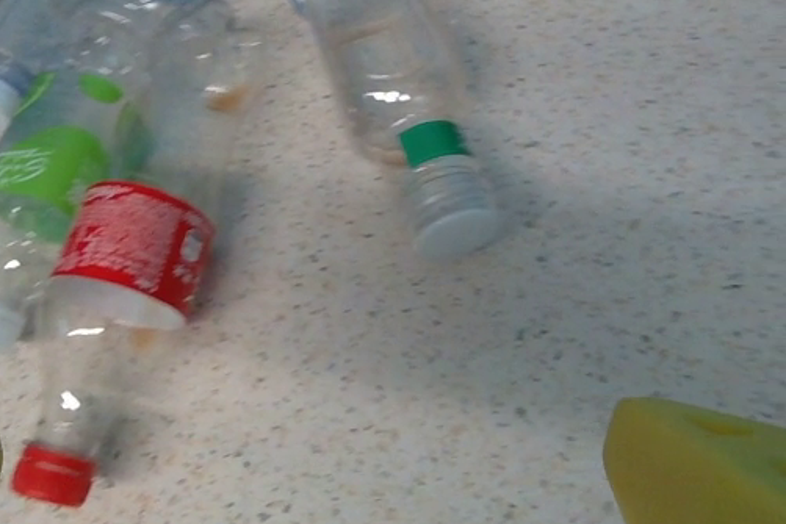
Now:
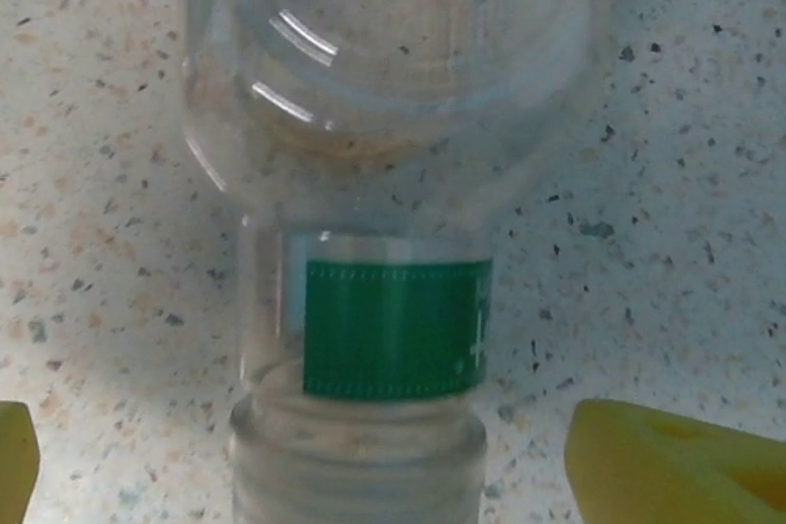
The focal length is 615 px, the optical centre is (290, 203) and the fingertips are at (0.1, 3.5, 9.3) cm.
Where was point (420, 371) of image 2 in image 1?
[444, 147]
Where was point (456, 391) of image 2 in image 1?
[461, 153]
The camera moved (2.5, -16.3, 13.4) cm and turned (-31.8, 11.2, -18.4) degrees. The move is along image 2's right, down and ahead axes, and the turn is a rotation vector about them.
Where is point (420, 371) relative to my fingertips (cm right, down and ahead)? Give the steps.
In image 1: (444, 147)
Lens distortion: small
Corrected for the turn = (444, 147) rotated by (31.8, -11.2, 18.4) degrees = (412, -197)
Disparity in y = -197 - 371 = -568 px
Pixels from centre = -197 - 203 = -400 px
Depth = (focal length × move down - pixels from centre × move ahead) / disparity = (615 × (-16.3) - (-400) × 13.4) / (-568) = (-10024.5 - (-5360)) / (-568) = -4664.5 / (-568) = 8.2 cm
Right of the camera = (x - centre x) × depth / focal length = (420 - 290) × 8.2 / 615 = 1.7 cm
Down from the camera = (y - centre y) × depth / focal length = (371 - 203) × 8.2 / 615 = 2.2 cm
From the fingertips = (right, down, depth) - fingertips = (1.7, 2.2, 8.2) - (0.1, 3.5, 9.3) = (1.6, -1.3, -1.1) cm
Would closing now pinch that exact spot? maybe
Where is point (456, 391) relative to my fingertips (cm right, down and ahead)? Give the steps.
In image 1: (461, 153)
Lens distortion: small
Corrected for the turn = (461, 153) rotated by (31.8, -11.2, 18.4) degrees = (426, -181)
Disparity in y = -181 - 391 = -572 px
Pixels from centre = -181 - 203 = -384 px
Depth = (focal length × move down - pixels from centre × move ahead) / disparity = (615 × (-16.3) - (-384) × 13.4) / (-572) = (-10024.5 - (-5145.6)) / (-572) = -4878.9 / (-572) = 8.5 cm
Right of the camera = (x - centre x) × depth / focal length = (456 - 290) × 8.5 / 615 = 2.3 cm
Down from the camera = (y - centre y) × depth / focal length = (391 - 203) × 8.5 / 615 = 2.6 cm
From the fingertips = (right, down, depth) - fingertips = (2.3, 2.6, 8.5) - (0.1, 3.5, 9.3) = (2.2, -0.9, -0.8) cm
Would closing now pinch that exact spot? maybe
